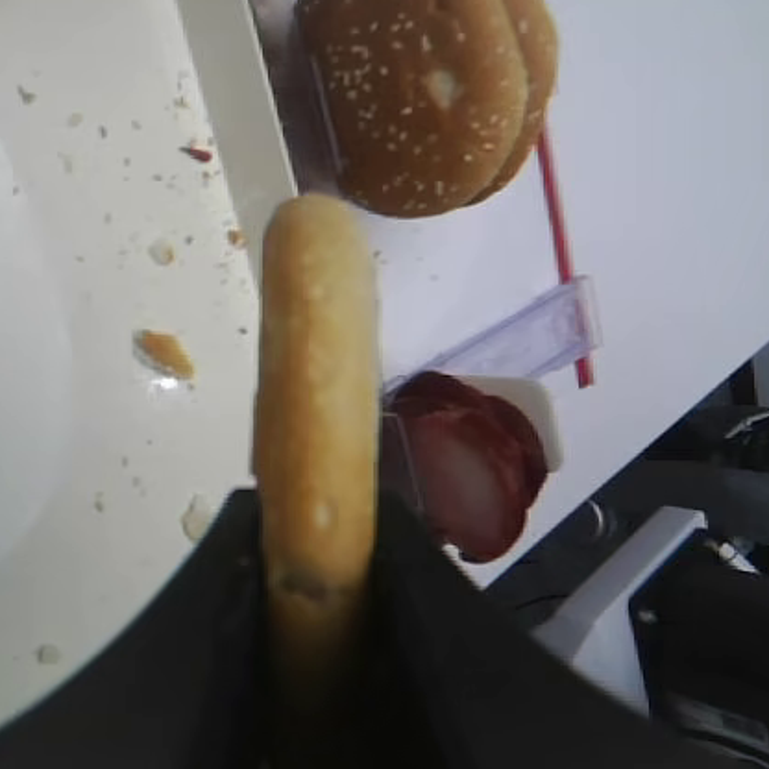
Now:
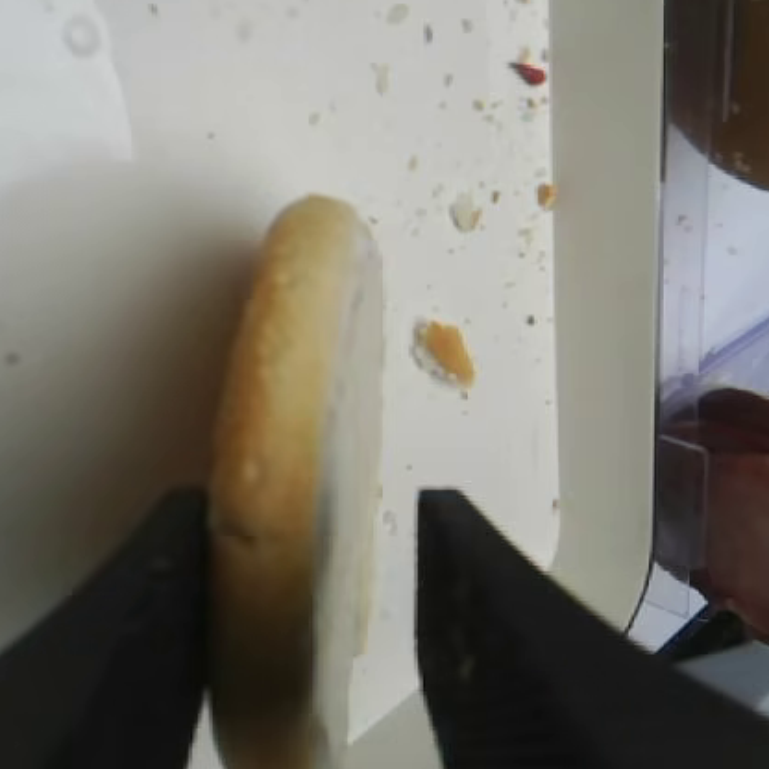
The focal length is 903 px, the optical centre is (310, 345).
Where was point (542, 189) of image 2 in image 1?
[231, 234]
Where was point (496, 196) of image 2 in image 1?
[189, 240]
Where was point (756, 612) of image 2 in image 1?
[462, 539]
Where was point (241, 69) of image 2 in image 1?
out of view
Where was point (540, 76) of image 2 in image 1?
[208, 155]
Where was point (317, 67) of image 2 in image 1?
[13, 158]
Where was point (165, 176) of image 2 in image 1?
out of view
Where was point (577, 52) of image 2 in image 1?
[231, 136]
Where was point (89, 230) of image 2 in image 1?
out of view
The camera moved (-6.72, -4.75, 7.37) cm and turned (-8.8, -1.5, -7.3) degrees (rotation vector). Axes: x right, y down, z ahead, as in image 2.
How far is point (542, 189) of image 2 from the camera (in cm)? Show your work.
Match in image 1: (231, 234)
Lens distortion: small
Corrected for the turn = (231, 234) rotated by (8.8, 1.5, 7.3) degrees = (277, 82)
Disparity in x = 277 - 542 = -265 px
Pixels from centre = 277 - 310 = -33 px
Depth = (focal length × move right - pixels from centre × move ahead) / disparity = (903 × (-6.72) - (-33) × 7.37) / (-265) = (-6068.16 - (-243.21)) / (-265) = -5824.95 / (-265) = 22.0 cm
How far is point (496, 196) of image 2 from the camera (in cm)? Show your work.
Match in image 1: (189, 240)
Lens distortion: small
Corrected for the turn = (189, 240) rotated by (8.8, 1.5, 7.3) degrees = (233, 83)
Disparity in x = 233 - 496 = -263 px
Pixels from centre = 233 - 310 = -77 px
Depth = (focal length × move right - pixels from centre × move ahead) / disparity = (903 × (-6.72) - (-77) × 7.37) / (-263) = (-6068.16 - (-567.49)) / (-263) = -5500.67 / (-263) = 20.9 cm
